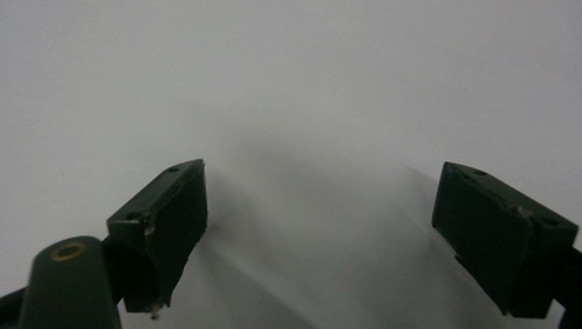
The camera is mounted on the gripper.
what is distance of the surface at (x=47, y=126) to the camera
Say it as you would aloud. Thirteen centimetres.
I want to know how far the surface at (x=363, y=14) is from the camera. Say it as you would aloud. Eighteen centimetres.
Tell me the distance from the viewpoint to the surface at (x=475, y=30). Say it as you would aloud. Eighteen centimetres.
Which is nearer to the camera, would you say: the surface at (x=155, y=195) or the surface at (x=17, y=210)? The surface at (x=155, y=195).
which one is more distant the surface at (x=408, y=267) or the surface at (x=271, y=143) The surface at (x=271, y=143).
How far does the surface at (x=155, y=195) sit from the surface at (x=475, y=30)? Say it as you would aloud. Twenty centimetres.
